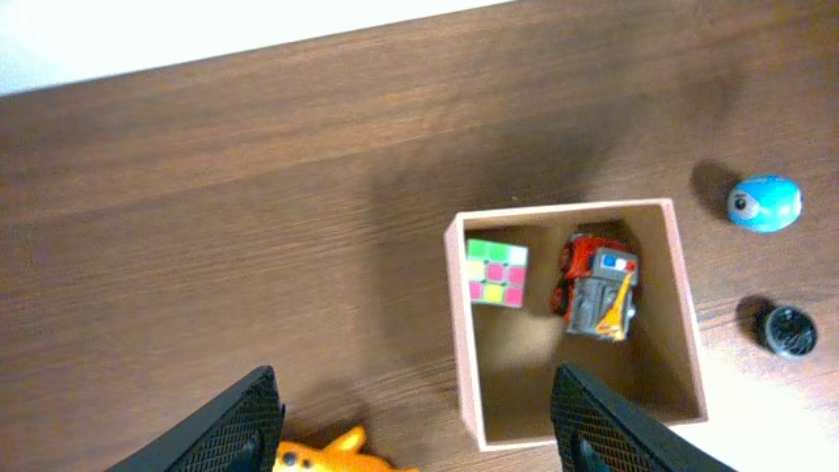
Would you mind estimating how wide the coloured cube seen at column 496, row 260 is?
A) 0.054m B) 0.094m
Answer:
A)
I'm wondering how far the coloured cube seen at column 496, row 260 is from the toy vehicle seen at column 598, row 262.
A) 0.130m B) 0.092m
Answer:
B)
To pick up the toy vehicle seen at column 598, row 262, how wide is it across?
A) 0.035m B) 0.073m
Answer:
B)
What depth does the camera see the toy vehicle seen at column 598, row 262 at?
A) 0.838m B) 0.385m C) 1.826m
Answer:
B)
